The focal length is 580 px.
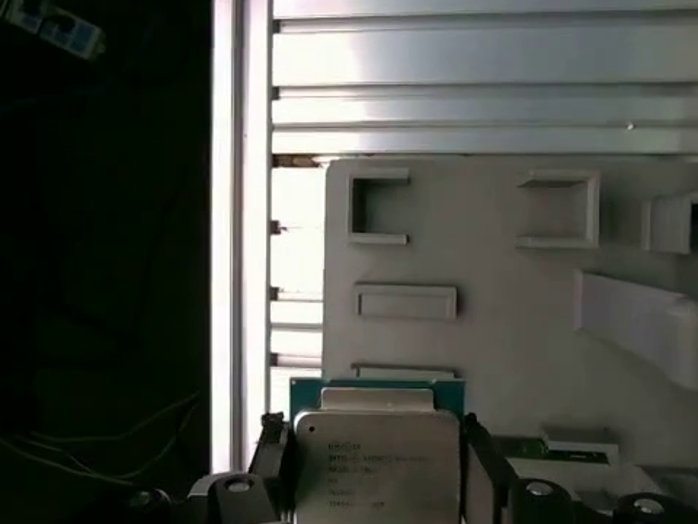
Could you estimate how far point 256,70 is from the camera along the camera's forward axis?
34.0cm

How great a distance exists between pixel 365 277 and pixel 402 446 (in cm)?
18.8

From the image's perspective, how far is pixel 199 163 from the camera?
3.844 ft

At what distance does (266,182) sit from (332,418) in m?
0.217

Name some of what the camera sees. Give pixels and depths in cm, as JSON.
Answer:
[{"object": "cpu", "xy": [375, 473], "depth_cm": 15.0}, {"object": "grey holder plate", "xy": [484, 307], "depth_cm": 32.8}]

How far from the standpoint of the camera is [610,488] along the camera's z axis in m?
0.327

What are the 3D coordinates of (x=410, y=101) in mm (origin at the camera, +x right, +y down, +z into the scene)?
(36, -93, 332)

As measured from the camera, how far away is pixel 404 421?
150 millimetres

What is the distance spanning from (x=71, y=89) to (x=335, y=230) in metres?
1.081

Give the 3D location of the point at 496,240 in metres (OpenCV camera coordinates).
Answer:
(0.083, -0.012, 0.325)

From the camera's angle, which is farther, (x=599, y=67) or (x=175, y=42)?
(x=175, y=42)

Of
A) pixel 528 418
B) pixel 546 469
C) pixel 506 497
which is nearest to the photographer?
pixel 506 497

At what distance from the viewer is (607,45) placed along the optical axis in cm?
31.8

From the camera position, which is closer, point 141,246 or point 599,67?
point 599,67

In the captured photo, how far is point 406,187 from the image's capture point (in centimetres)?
32.9

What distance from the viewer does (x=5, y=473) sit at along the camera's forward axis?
1.279 m

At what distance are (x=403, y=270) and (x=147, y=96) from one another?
101.1cm

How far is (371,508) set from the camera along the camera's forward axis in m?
0.150
